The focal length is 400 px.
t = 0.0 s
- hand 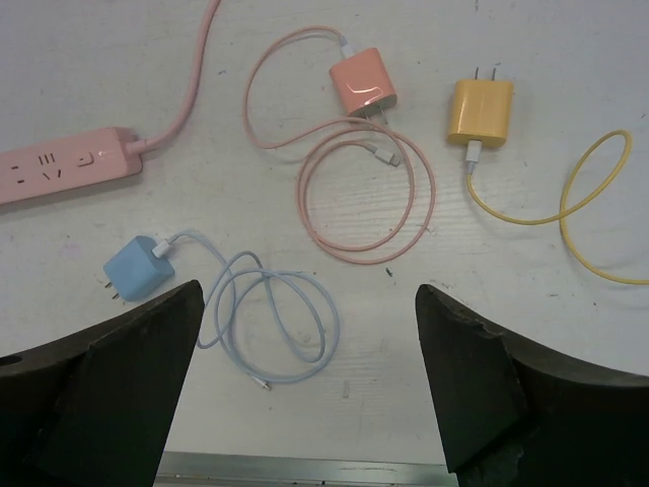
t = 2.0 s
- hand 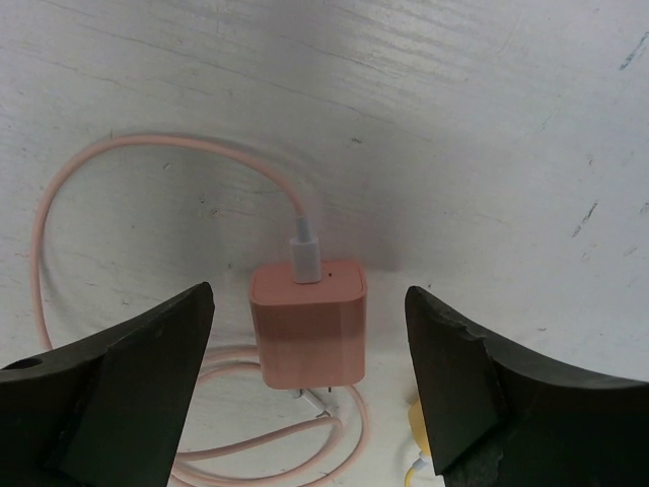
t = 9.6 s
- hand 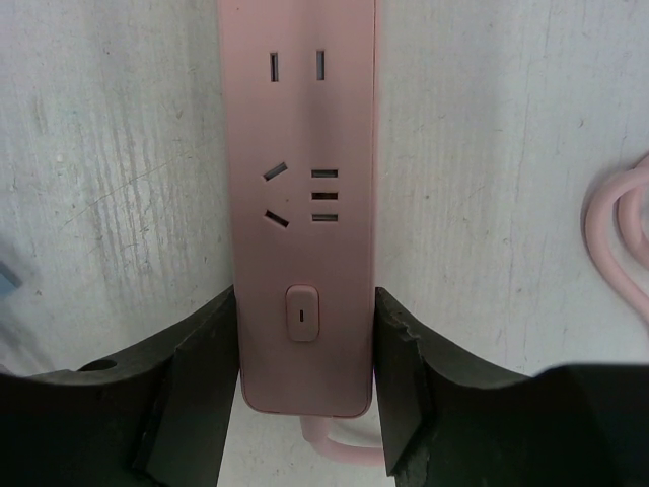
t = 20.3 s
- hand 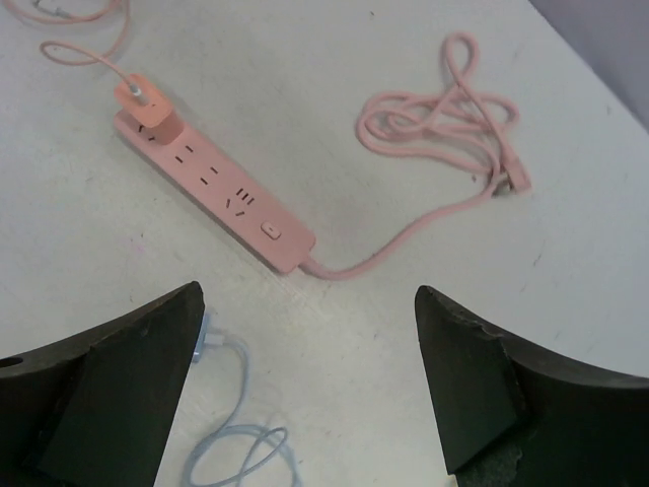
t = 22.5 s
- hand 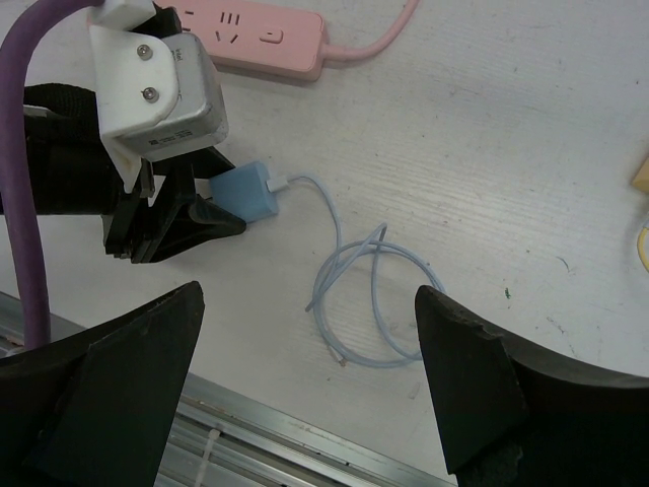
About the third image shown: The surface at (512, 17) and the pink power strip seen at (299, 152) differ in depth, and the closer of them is the pink power strip seen at (299, 152).
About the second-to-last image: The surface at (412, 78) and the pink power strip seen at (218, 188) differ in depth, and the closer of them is the pink power strip seen at (218, 188).
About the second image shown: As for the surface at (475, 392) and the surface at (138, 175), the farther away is the surface at (138, 175).
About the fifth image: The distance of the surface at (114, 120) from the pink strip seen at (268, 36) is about 7.1 inches.
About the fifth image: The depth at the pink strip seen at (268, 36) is 11.6 inches.
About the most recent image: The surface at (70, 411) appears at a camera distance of 2.9 inches.
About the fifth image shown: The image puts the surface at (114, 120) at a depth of 6.2 inches.
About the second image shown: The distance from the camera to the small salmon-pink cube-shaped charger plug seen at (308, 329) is 5.5 inches.
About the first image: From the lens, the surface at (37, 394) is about 2.6 inches away.
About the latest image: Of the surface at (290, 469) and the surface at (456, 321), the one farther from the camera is the surface at (290, 469).
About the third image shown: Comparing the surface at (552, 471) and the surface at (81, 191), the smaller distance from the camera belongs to the surface at (552, 471).
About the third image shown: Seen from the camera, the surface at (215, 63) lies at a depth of 5.2 inches.
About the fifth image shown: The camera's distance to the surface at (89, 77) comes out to 14.1 inches.
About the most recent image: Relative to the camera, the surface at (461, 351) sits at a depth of 4.0 inches.
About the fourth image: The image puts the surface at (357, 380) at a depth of 14.8 inches.
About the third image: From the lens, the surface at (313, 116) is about 4.2 inches away.
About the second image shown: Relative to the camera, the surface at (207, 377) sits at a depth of 7.3 inches.
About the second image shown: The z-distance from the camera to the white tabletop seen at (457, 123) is 5.3 inches.
